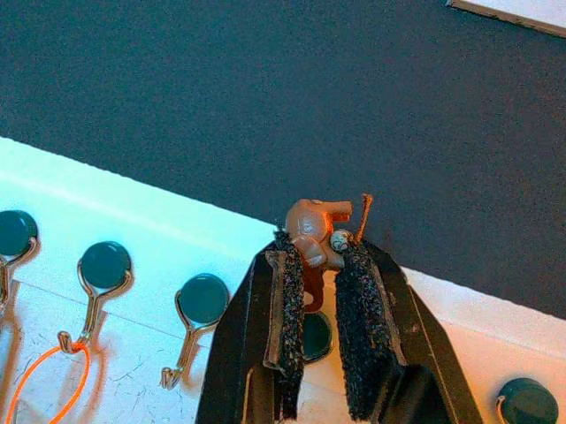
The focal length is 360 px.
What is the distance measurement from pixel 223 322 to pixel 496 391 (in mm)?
116

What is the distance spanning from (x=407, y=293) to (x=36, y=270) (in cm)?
14.0

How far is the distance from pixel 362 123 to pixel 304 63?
3.4 cm

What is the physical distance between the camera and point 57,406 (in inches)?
5.60

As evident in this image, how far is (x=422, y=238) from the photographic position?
0.459ft

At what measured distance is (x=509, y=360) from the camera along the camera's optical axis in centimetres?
13.4

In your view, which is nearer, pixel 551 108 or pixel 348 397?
pixel 348 397

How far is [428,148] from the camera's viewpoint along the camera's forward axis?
0.464 feet

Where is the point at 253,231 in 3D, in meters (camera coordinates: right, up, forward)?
(-0.012, -0.010, 0.142)

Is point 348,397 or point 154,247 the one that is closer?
point 348,397

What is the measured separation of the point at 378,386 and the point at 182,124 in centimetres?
11.8

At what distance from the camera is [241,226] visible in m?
0.14

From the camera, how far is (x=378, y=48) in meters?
0.14

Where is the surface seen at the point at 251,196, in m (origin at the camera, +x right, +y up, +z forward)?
(-0.013, 0.004, 0.143)

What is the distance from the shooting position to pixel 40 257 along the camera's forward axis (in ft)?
0.47

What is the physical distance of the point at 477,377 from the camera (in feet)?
0.44
